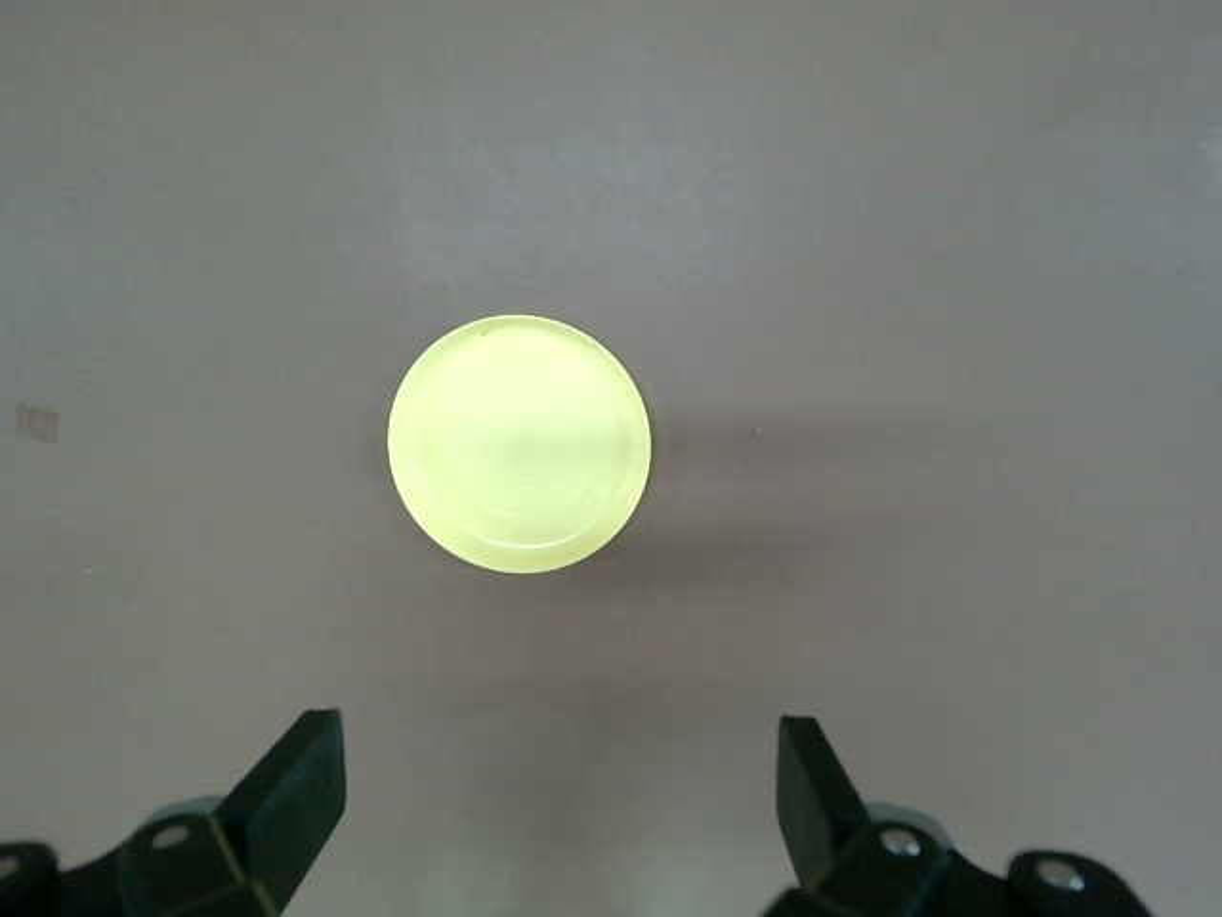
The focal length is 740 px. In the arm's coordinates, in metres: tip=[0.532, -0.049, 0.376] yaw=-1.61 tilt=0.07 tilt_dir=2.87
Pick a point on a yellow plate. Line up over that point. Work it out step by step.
Yellow plate: pixel (520, 446)
Spot straight below the gripper: (604, 446)
Gap right in the image ≈ -0.061 m
Gap up in the image ≈ 0.001 m
Image right, in the arm's axes = (cos(yaw), sin(yaw)) = (cos(-1.61), sin(-1.61)) = (-0.039, -0.999)
Image up, in the arm's axes = (-sin(yaw), cos(yaw)) = (0.999, -0.039)
Move = gap right × image right + gap up × image up = -0.061 × (-0.039, -0.999) + 0.001 × (0.999, -0.039) = (0.003, 0.061) m
Goal = tip + move = (0.532, -0.049) + (0.003, 0.061) = (0.535, 0.012) m
Length of the move = √(0.003² + 0.061²) = 0.061 m
Lined up already (within 0.02 m)? 0.061 ≥ 0.02, so no
